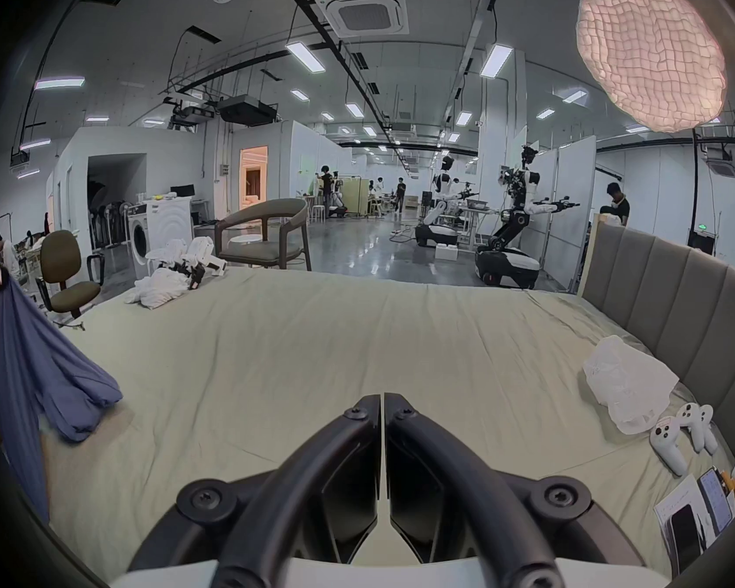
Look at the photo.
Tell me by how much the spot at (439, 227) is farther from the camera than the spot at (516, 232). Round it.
5 ft.

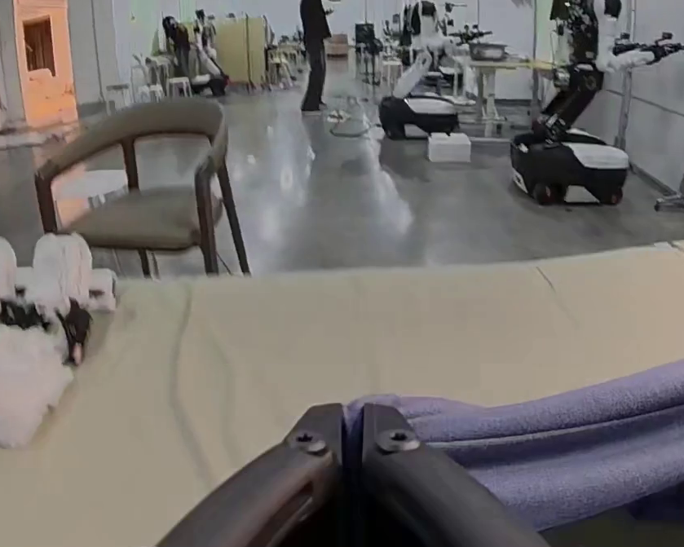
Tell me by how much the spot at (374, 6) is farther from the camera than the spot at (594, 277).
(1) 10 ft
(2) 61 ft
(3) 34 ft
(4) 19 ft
4

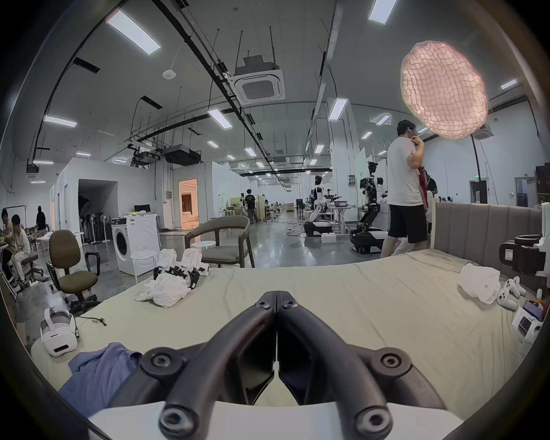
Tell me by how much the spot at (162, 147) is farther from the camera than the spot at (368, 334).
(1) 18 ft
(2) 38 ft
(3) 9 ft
1

